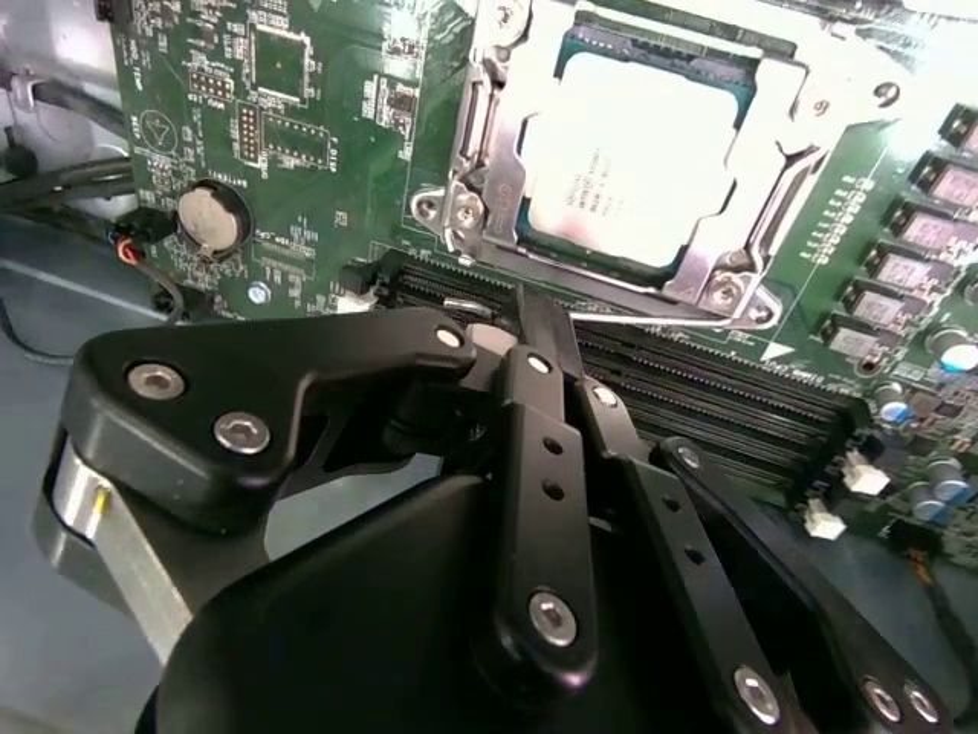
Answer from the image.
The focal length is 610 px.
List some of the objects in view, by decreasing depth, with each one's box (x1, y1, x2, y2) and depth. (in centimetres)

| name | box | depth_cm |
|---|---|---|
| black cable | [9, 206, 113, 251] | 22.4 |
| black cable | [0, 176, 136, 213] | 20.2 |
| black cable | [0, 156, 131, 208] | 20.2 |
| black cable | [32, 80, 127, 138] | 19.5 |
| black cable | [133, 261, 186, 326] | 19.4 |
| black cable | [0, 298, 73, 365] | 18.0 |
| black RAM slot | [379, 260, 870, 494] | 17.7 |
| white plastic connector | [336, 291, 377, 313] | 17.1 |
| white plastic connector | [804, 499, 847, 540] | 17.0 |
| cylindrical capacitor | [909, 482, 946, 521] | 16.9 |
| cylindrical capacitor | [928, 457, 970, 503] | 16.4 |
| green motherboard | [113, 0, 978, 567] | 16.2 |
| white plastic connector | [842, 451, 891, 497] | 15.8 |
| cylindrical capacitor | [874, 382, 911, 422] | 15.6 |
| cylindrical capacitor | [928, 327, 978, 373] | 14.4 |
| metal CPU socket bracket | [411, 0, 912, 329] | 12.4 |

